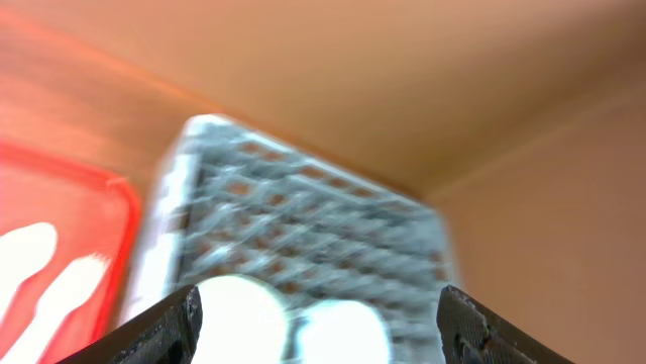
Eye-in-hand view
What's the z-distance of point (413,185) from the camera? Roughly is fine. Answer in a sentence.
It's 810 millimetres away.

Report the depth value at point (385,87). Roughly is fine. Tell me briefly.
Approximately 552 millimetres.

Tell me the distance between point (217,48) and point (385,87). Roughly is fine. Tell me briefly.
272 millimetres or so.

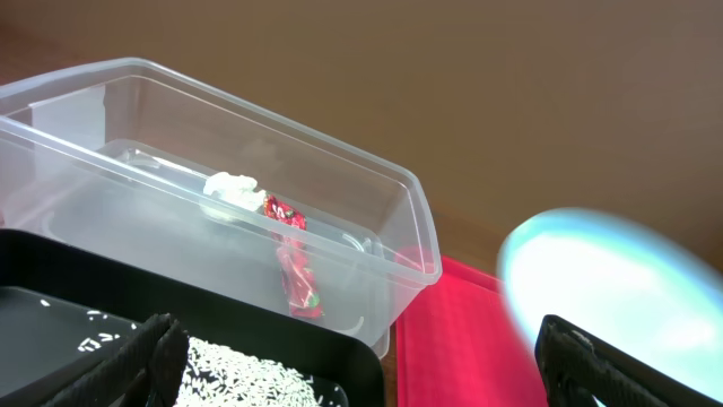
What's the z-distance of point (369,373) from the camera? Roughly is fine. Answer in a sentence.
It's 256 millimetres away.

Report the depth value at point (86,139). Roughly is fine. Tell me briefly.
Approximately 317 millimetres.

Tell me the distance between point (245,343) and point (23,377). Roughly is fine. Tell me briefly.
118 millimetres or so.

